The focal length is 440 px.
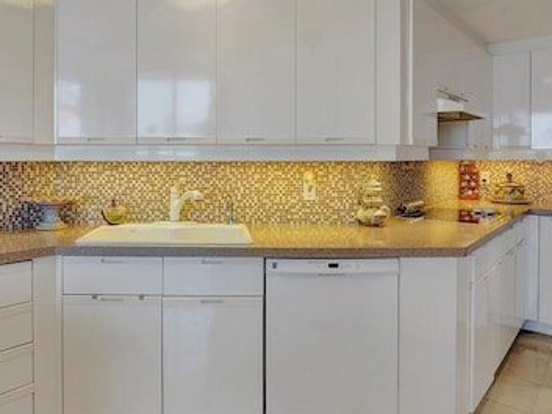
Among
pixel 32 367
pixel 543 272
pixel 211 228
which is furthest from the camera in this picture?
pixel 543 272

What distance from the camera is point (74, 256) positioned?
188 cm

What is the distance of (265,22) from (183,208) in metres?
1.11

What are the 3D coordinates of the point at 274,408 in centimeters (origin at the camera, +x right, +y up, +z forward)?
(-3, -88, 205)

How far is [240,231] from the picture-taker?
227 centimetres

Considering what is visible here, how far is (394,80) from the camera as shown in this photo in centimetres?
232

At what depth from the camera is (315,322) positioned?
2025 mm

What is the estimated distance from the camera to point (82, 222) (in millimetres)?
2411

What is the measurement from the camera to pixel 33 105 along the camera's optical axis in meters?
2.00

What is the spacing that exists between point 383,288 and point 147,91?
1.46 meters

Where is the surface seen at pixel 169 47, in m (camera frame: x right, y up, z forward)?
(-0.55, 0.82, 2.12)

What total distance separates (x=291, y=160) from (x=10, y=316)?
1.48 metres

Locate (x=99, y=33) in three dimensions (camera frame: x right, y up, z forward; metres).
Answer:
(-0.90, 0.89, 2.06)

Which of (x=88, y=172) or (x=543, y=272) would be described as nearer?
(x=88, y=172)

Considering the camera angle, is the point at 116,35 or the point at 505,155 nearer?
the point at 116,35

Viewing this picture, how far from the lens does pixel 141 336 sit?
76.9 inches

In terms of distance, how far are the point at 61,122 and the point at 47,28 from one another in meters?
0.48

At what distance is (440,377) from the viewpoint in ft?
7.03

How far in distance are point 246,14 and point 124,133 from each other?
0.87m

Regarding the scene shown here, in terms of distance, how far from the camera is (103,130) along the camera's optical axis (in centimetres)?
213

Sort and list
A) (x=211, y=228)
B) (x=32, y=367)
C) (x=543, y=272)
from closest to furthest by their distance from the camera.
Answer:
(x=32, y=367)
(x=211, y=228)
(x=543, y=272)

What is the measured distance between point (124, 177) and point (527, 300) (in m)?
3.15
